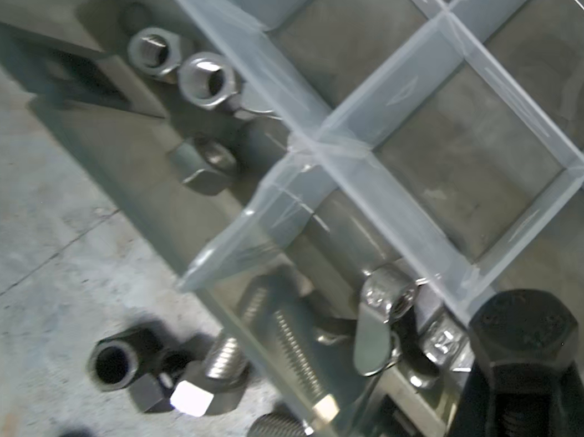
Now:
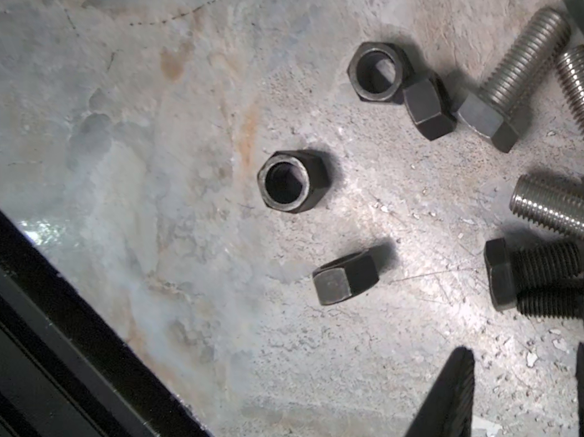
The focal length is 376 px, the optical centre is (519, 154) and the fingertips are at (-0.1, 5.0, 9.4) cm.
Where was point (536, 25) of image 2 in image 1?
[245, 301]
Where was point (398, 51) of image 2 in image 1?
[132, 342]
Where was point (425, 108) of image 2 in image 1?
[147, 399]
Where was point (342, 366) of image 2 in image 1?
out of view
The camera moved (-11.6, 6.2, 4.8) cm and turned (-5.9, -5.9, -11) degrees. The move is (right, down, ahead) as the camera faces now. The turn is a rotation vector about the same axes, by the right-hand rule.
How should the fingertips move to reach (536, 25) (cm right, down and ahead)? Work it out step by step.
In image 1: (245, 301)
Lens distortion: small
Corrected for the turn = (245, 301) rotated by (5.9, 5.9, 11) degrees = (289, 204)
Parallax in x = 289 − 536 = -247 px
Pixels from centre = 289 − 519 = -230 px
Depth = (focal length × move right − pixels from centre × move ahead) / parallax = (376 × (-11.6) − (-230) × 4.8) / (-247) = (-4361.6 − (-1104)) / (-247) = -3257.6 / (-247) = 13.2 cm
Right of the camera ≈ 0.6 cm
Down from the camera ≈ -4.2 cm
Offset = (right, down, depth) − fingertips = (0.6, -4.2, 13.2) − (-0.1, 5.0, 9.4) = (0.7, -9.2, 3.8) cm
Would the fingertips close on that exact spot? no
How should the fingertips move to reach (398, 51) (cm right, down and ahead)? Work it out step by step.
In image 1: (132, 342)
Lens distortion: small
Corrected for the turn = (132, 342) rotated by (5.9, 5.9, 11) degrees = (194, 218)
Parallax in x = 194 − 398 = -204 px
Pixels from centre = 194 − 519 = -325 px
Depth = (focal length × move right − pixels from centre × move ahead) / parallax = (376 × (-11.6) − (-325) × 4.8) / (-204) = (-4361.6 − (-1560)) / (-204) = -2801.6 / (-204) = 13.7 cm
Right of the camera ≈ -4.4 cm
Down from the camera ≈ -3.5 cm
Offset = (right, down, depth) − fingertips = (-4.4, -3.5, 13.7) − (-0.1, 5.0, 9.4) = (-4.3, -8.5, 4.3) cm
Would the fingertips close on that exact spot? no
